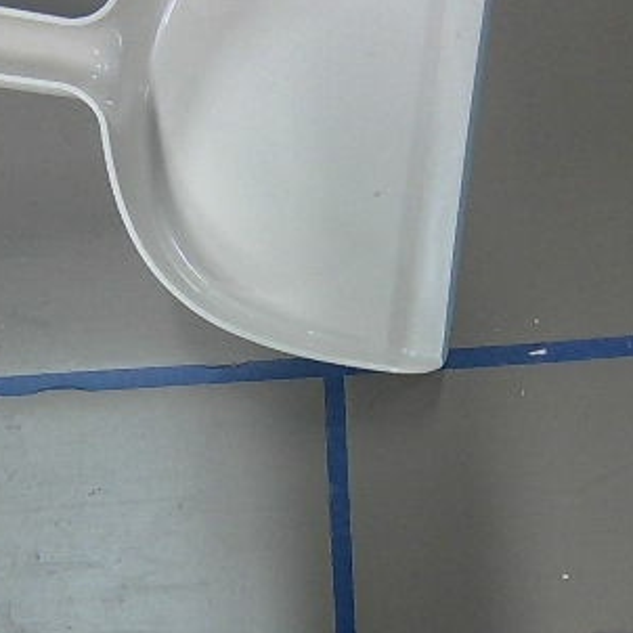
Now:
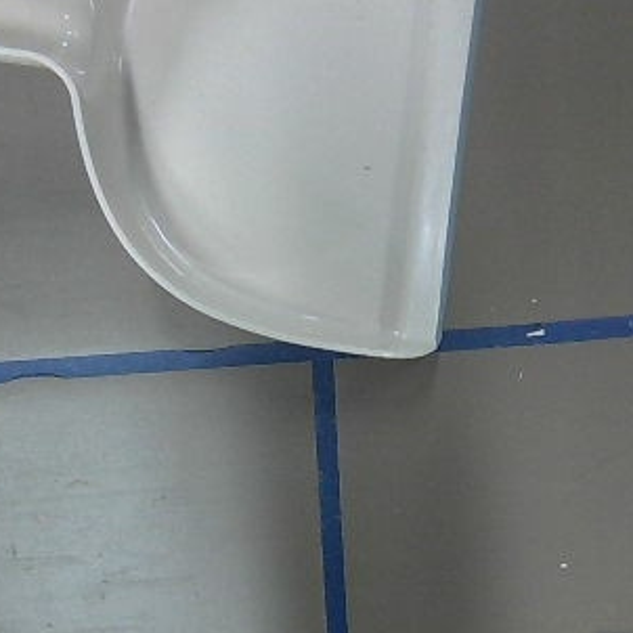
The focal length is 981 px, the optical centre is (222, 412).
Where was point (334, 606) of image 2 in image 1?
[343, 613]
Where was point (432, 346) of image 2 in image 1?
[439, 364]
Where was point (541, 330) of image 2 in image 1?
[543, 349]
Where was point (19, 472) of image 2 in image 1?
[44, 480]
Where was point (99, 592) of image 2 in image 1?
[118, 596]
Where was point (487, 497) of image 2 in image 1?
[491, 509]
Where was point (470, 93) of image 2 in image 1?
[475, 124]
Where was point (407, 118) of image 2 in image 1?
[415, 148]
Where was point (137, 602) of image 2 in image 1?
[154, 607]
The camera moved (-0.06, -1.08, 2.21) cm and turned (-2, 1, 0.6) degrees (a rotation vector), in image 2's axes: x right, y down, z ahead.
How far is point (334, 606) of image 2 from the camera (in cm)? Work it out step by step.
Same point in image 1: (343, 613)
Lens distortion: small
Corrected for the turn = (343, 613) rotated by (2, -1, -0.6) degrees = (327, 576)
Shift in y = 576 - 606 = -30 px
Pixels from centre = 576 - 412 = 164 px
Depth = (focal length × move down - pixels from centre × move ahead) / shift = (981 × (-1.08) - 164 × 2.21) / (-30) = (-1059.48 - 362.44) / (-30) = -1421.92 / (-30) = 47.4 cm
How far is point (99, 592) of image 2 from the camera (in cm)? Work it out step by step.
Same point in image 1: (118, 596)
Lens distortion: small
Corrected for the turn = (118, 596) rotated by (2, -1, -0.6) degrees = (103, 562)
Shift in y = 562 - 592 = -30 px
Pixels from centre = 562 - 412 = 150 px
Depth = (focal length × move down - pixels from centre × move ahead) / shift = (981 × (-1.08) - 150 × 2.21) / (-30) = (-1059.48 - 331.5) / (-30) = -1390.98 / (-30) = 46.4 cm
